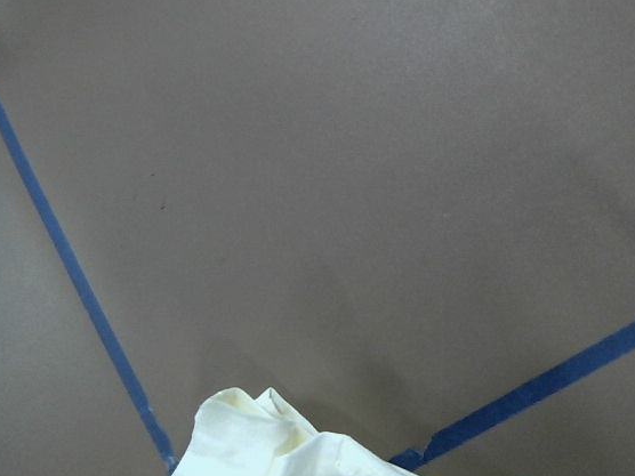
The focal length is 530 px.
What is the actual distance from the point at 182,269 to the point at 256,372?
0.073 m

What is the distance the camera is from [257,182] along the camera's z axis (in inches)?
11.53

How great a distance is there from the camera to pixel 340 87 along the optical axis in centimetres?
27.7

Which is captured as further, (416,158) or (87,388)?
(87,388)

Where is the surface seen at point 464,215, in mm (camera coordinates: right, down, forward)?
(71, -11, 253)

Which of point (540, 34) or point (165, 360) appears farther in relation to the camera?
point (165, 360)

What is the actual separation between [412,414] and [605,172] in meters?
0.144

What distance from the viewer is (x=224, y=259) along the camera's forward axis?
298mm

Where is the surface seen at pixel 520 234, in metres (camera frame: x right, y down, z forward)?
(0.095, -0.002, 0.244)

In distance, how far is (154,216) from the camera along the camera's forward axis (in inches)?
12.43

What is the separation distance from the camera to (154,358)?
31.2 centimetres

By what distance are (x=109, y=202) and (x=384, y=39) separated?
7.49 inches

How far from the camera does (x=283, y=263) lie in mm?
285

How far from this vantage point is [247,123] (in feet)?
0.972

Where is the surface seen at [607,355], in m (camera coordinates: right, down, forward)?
(0.127, 0.051, 0.228)

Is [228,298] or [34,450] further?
[34,450]

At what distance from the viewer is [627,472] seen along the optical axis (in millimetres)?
224

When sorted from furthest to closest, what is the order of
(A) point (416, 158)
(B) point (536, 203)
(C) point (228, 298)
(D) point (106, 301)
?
(D) point (106, 301)
(C) point (228, 298)
(A) point (416, 158)
(B) point (536, 203)

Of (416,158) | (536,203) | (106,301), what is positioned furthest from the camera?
(106,301)

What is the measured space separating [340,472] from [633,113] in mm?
214

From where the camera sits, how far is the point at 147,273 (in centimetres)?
31.6

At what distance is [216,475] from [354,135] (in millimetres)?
195

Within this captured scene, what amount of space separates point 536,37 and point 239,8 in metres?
0.162
